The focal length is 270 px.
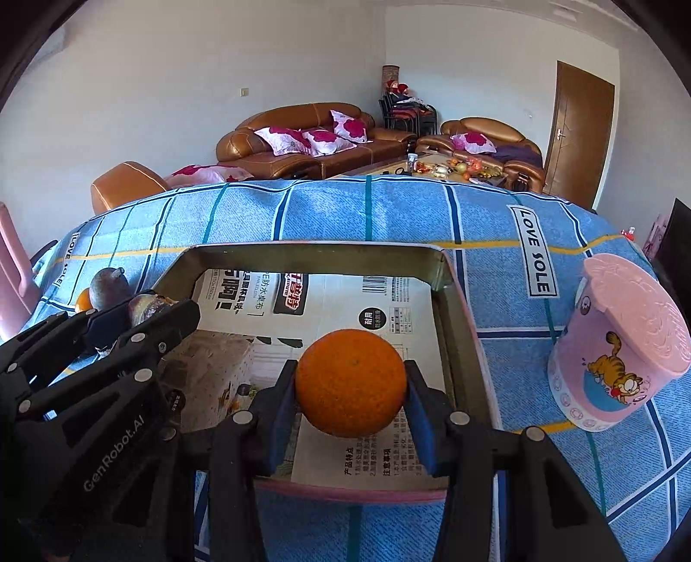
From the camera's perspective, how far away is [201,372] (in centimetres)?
15.2

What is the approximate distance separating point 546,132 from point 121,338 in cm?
415.1

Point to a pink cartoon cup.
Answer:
[622, 359]

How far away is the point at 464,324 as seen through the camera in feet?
0.417

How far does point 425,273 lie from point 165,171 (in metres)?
2.419

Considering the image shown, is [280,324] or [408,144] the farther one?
[408,144]

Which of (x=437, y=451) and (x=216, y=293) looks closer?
(x=437, y=451)

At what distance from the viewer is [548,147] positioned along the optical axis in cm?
238.4

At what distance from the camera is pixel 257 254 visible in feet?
0.626

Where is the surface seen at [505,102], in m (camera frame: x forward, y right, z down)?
(2.363, 2.120, -2.630)

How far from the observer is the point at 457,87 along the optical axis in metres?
2.615

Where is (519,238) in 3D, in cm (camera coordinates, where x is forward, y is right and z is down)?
(19.8, 15.2, -5.3)

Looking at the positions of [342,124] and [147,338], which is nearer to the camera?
[147,338]

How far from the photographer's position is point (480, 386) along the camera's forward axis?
0.325 ft

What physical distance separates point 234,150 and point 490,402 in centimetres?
240.1

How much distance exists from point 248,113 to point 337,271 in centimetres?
268.6

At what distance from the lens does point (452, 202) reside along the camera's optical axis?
216 mm

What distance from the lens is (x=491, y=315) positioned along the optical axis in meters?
0.183
